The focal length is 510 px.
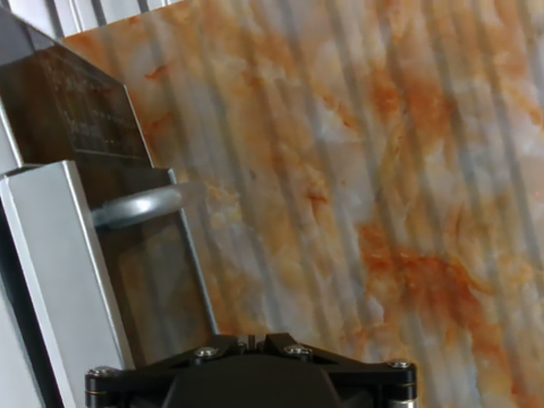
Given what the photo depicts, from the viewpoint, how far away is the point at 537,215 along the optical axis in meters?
0.47

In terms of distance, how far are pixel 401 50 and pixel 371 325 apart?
24.9 cm

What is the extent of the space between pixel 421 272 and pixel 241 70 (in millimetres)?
244

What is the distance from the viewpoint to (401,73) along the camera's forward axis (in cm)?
46.0

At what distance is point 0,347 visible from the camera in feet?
0.65

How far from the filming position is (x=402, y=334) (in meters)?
0.47

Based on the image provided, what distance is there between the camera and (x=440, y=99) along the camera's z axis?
1.514 ft

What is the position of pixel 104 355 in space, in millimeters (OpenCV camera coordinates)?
(-67, 61, 204)

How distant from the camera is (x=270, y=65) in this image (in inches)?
18.00

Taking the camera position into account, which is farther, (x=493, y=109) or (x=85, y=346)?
(x=493, y=109)

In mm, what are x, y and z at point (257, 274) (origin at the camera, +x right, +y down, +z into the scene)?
(-13, 65, 470)

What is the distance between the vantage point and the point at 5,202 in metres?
0.20

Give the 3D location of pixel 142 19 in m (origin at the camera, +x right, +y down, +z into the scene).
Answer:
(-0.115, -0.162, 0.452)

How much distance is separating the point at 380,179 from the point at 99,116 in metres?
0.25

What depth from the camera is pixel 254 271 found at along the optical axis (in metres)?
0.47

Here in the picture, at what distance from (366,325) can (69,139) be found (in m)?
0.32

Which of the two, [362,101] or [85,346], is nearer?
[85,346]

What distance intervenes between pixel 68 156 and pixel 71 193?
52 millimetres

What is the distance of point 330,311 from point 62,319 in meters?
0.31

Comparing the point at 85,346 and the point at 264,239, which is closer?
the point at 85,346

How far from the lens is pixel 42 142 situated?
0.22m
